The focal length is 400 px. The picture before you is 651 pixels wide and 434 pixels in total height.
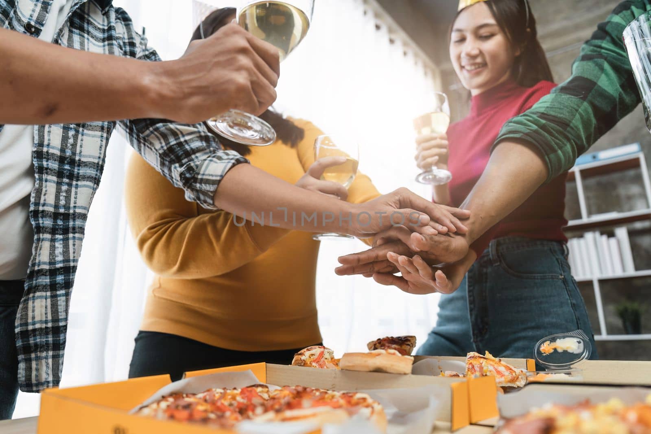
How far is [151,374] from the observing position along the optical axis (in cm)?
85

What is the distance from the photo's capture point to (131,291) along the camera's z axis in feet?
3.67

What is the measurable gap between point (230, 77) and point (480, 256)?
2.70ft

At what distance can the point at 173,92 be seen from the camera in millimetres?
419

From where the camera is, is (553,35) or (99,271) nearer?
(99,271)

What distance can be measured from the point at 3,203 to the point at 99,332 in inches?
20.5

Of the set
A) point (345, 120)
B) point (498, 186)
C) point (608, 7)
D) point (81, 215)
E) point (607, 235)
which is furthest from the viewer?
point (607, 235)

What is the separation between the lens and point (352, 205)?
2.58 ft

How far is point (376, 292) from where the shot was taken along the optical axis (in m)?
1.82

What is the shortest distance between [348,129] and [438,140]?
610mm

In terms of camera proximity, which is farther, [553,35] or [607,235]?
[607,235]

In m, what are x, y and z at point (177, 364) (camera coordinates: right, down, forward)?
(-0.32, 0.32, 0.86)

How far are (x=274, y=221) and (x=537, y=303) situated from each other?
68 centimetres

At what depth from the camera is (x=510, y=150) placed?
1.01 metres

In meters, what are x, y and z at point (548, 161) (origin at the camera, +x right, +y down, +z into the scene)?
(0.55, -0.14, 0.99)

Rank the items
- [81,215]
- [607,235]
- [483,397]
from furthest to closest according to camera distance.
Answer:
[607,235] → [81,215] → [483,397]

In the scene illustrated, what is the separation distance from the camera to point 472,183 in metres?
1.09

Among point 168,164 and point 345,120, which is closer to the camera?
point 168,164

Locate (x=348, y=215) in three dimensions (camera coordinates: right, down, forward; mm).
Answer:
(44, -3, 776)

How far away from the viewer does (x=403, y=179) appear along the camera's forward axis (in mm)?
1304

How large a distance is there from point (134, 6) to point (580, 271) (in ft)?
6.98

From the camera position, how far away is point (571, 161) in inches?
40.1

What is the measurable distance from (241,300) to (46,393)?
594 millimetres
